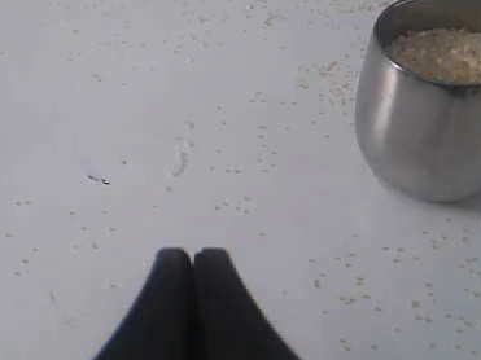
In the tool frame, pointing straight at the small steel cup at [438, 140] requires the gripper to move down.
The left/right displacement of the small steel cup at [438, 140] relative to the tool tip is 103 mm to the right.
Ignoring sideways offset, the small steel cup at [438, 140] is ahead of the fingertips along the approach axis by 143 mm.
